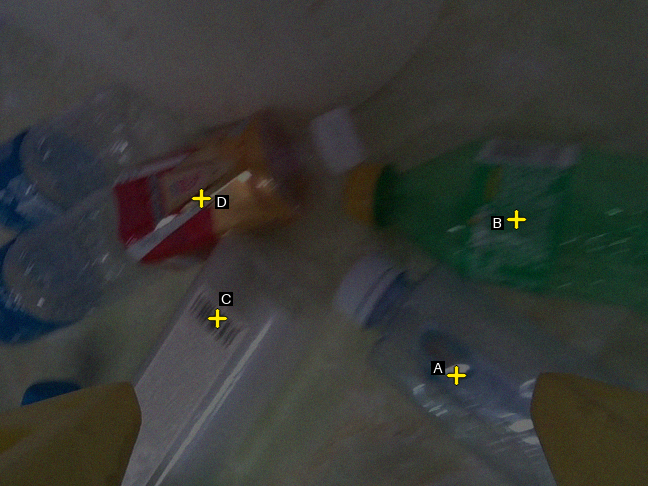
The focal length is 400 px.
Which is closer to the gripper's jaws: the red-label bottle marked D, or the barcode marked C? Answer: barcode
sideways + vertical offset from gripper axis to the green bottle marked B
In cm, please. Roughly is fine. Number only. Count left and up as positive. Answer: (-6, 2)
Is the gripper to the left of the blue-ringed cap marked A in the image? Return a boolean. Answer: True
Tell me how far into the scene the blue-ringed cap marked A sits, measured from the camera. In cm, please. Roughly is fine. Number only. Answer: 14
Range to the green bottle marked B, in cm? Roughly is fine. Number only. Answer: 14
